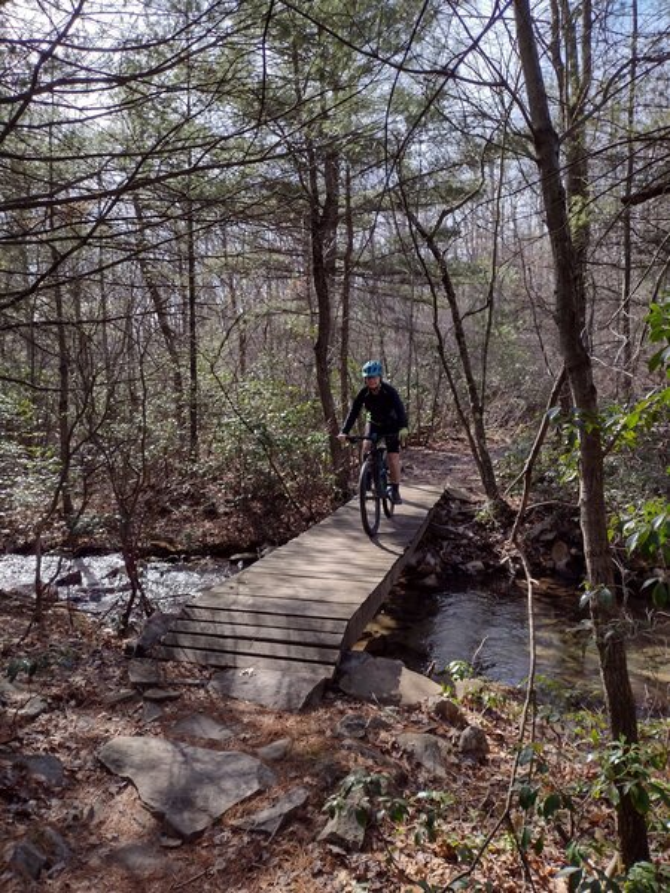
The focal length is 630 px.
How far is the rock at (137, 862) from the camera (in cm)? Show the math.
Edges: (109, 851), (167, 870)
Actual size ≈ 28.1 cm
Size in the image = sqrt((167 - 109)^2 + (870 - 851)^2) = 61 px
Depth = focal length * actual size / size in the image = 630 * 28.1 / 61 = 290.2 cm
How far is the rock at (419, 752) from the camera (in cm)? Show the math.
Edges: (397, 737), (447, 775)
Actual size ≈ 38.2 cm
Size in the image = sqrt((447 - 397)^2 + (775 - 737)^2) = 63 px
Depth = focal length * actual size / size in the image = 630 * 38.2 / 63 = 382.0 cm
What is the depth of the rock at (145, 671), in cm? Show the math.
Edges: (127, 672), (162, 672)
Actual size ≈ 25.2 cm
Size in the image = 162 - 127 = 35 px
Depth = focal length * actual size / size in the image = 630 * 25.2 / 35 = 453.6 cm
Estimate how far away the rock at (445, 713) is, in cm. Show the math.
Edges: (433, 700), (464, 727)
Actual size ≈ 28.7 cm
Size in the image = sqrt((464 - 433)^2 + (727 - 700)^2) = 41 px
Depth = focal length * actual size / size in the image = 630 * 28.7 / 41 = 441.0 cm
